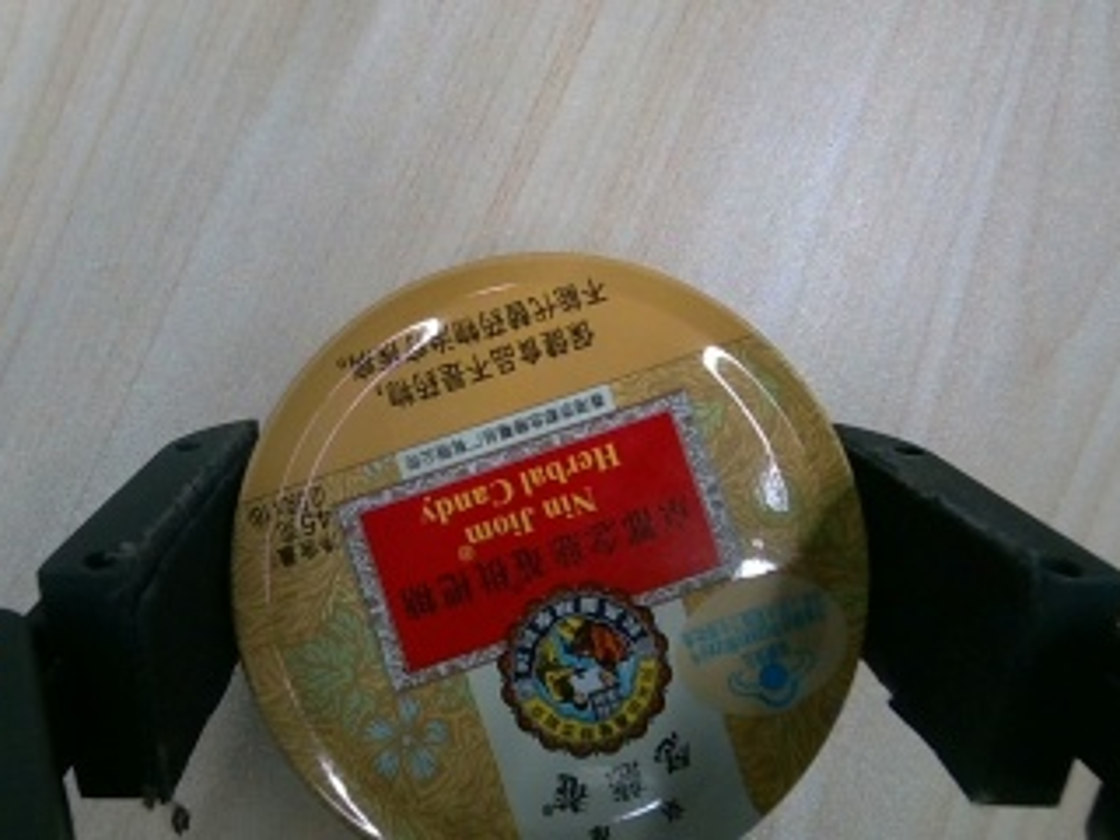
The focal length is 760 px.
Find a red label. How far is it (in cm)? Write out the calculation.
Position in the image: (579, 516)
Edges: (385, 593), (693, 489)
Apparent size = sqrt((693 - 385)^2 + (593 - 489)^2) = 325 px
Actual size ≈ 3.6 cm
Distance from the camera = focal length * actual size / apparent size = 760 * 3.6 / 325 = 8.4 cm
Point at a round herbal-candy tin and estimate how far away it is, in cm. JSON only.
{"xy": [547, 565], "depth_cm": 8.4}
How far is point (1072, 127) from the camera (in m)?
0.114
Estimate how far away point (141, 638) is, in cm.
6.5
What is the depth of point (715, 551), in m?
0.085
